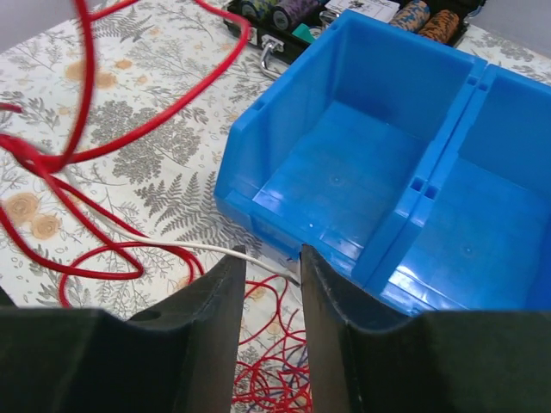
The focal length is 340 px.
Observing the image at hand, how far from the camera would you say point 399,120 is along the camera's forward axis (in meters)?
0.405

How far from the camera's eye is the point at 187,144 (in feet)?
1.321

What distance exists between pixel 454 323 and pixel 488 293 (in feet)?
1.141

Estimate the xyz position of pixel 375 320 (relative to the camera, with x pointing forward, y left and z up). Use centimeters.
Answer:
(7.0, -2.1, -2.3)

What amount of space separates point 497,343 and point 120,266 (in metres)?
0.344

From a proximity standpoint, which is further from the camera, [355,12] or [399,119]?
[399,119]

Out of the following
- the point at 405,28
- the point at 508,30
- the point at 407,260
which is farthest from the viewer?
the point at 508,30

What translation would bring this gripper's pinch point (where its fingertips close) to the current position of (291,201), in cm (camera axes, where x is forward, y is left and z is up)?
(21.4, -1.8, 2.8)

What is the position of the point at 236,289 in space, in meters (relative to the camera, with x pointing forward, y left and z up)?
(0.106, 0.012, -0.025)

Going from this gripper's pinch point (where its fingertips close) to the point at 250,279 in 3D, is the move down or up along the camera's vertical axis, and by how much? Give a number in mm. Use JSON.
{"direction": "down", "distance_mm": 47}

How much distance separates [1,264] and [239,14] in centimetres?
42.3

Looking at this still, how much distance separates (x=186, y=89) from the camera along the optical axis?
0.450 m

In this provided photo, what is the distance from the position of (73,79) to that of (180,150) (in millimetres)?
202

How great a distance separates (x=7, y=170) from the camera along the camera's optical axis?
0.379 metres

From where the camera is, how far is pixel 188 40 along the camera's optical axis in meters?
0.501

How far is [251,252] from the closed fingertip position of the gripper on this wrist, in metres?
0.191

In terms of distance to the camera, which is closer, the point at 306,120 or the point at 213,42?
the point at 306,120

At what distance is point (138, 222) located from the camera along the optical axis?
0.350 meters

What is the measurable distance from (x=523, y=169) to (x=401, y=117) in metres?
0.141

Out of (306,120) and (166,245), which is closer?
(166,245)

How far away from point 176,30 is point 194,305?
54.0 centimetres

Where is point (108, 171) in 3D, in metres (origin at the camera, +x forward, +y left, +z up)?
(0.381, 0.189, 0.044)

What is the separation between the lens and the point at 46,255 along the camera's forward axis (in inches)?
13.02

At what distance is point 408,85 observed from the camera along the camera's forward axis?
364 millimetres

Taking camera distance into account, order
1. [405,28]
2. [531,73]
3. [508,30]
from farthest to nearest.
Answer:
[508,30] > [531,73] > [405,28]

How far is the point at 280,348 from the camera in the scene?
0.294 metres

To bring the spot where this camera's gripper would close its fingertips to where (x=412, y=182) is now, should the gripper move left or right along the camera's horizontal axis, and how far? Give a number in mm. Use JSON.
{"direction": "right", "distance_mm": 102}
